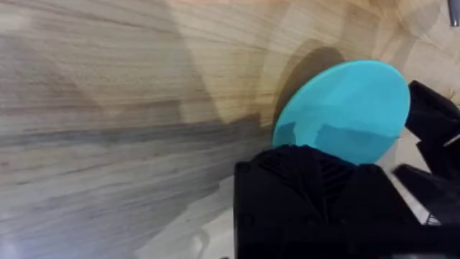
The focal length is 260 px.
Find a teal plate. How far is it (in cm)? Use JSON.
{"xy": [343, 114], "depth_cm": 16.9}
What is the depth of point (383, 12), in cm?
24.2
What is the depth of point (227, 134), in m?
0.17
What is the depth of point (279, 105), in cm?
17.4
